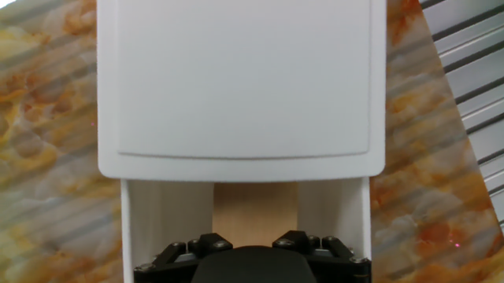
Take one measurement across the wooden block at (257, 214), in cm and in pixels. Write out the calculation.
Physical size ~ 5.8 cm
Edges: (212, 215), (297, 214)
Size in pixels = sqrt((297 - 212)**2 + (215 - 214)**2) = 85 px
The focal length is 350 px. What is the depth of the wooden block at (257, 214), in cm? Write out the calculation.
Distance from the camera = focal length * physical size / size in pixels = 350 * 5.8 / 85 = 23.9 cm
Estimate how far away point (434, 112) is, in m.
0.42
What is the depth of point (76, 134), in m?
0.39
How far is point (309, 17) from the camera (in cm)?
20.9
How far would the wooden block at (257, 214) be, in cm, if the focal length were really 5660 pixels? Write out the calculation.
Distance from the camera = focal length * physical size / size in pixels = 5660 * 5.8 / 85 = 386.2 cm
